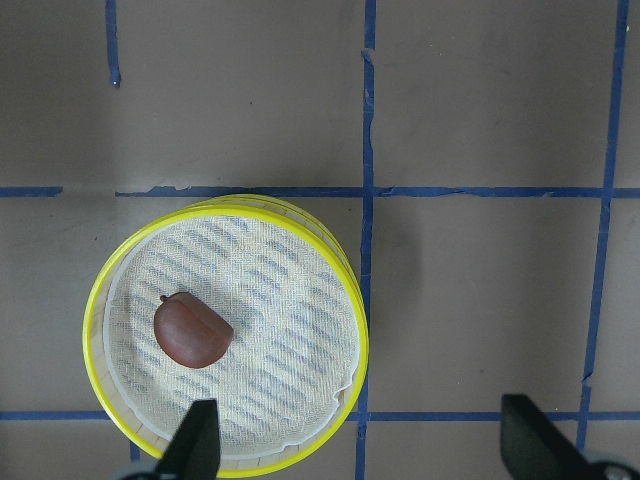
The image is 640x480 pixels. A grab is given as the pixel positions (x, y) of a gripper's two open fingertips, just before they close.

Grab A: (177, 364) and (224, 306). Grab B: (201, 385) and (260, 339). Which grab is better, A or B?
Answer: A

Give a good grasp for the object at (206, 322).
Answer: [[166, 364], [221, 296]]

